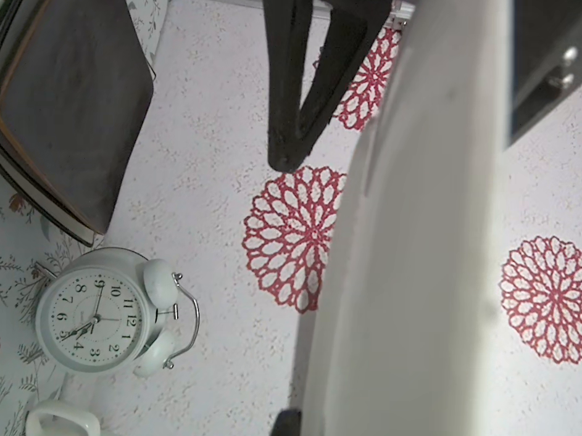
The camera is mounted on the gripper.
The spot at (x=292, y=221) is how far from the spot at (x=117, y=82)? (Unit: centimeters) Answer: 28.7 centimeters
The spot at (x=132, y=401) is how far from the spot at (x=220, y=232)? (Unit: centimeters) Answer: 23.1 centimeters
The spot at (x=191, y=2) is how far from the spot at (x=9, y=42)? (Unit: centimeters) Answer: 47.9 centimeters
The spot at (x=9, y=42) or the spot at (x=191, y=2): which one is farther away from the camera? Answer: The spot at (x=191, y=2)
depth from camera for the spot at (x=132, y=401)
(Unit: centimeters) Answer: 56.0 centimeters
